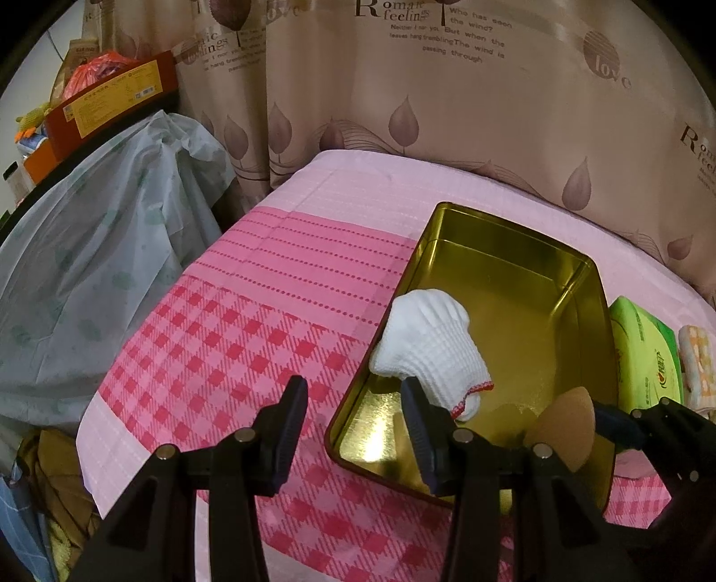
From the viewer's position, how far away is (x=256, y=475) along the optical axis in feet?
0.212

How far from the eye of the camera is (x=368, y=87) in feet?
1.111

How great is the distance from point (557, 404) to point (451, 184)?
1.101 ft

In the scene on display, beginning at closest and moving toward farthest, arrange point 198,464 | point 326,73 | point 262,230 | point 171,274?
point 198,464 → point 262,230 → point 326,73 → point 171,274

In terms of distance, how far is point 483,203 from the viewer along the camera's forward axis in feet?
1.074

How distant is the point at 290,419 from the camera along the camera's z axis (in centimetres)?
9.0

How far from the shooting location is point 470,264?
0.251 metres

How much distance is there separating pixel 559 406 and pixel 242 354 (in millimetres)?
220

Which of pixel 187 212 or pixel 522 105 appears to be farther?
pixel 187 212

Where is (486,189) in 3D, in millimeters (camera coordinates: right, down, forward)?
(198, -175, 348)

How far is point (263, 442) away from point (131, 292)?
65.9 cm

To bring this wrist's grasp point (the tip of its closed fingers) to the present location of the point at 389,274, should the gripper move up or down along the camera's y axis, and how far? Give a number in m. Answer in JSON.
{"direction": "up", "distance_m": 0.065}

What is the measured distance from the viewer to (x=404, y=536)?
0.120 m

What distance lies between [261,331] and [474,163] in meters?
0.387

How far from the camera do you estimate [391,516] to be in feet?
0.425

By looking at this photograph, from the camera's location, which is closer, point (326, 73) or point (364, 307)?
point (364, 307)

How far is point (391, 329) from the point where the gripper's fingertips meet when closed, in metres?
0.037

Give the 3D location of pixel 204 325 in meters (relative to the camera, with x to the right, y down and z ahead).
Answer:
(-0.133, 0.016, 0.219)

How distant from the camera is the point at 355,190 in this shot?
0.344 m

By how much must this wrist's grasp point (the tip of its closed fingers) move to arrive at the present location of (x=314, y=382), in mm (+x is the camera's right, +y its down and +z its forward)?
(-27, 19, 58)

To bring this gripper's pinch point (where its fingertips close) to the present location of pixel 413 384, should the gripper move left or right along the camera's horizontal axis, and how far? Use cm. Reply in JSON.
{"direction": "right", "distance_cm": 2.6}

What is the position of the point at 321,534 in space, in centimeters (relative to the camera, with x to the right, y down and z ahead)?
(-2.0, 13.8, 12.3)

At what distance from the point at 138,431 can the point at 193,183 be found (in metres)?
0.663

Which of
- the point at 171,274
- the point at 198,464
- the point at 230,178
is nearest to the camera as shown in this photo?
the point at 198,464

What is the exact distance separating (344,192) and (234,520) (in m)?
0.362

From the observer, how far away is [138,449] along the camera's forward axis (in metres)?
0.147

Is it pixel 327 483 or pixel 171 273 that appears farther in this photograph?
pixel 171 273
